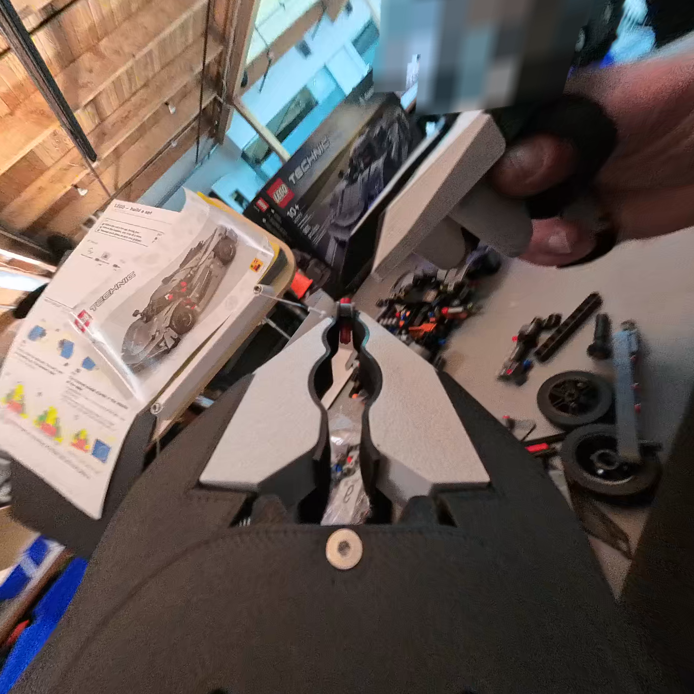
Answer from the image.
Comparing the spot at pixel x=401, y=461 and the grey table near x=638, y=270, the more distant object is the grey table near x=638, y=270.
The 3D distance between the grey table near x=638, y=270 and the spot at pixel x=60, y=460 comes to 26.8 inches.
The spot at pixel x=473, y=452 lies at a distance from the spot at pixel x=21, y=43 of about 159.7 inches.
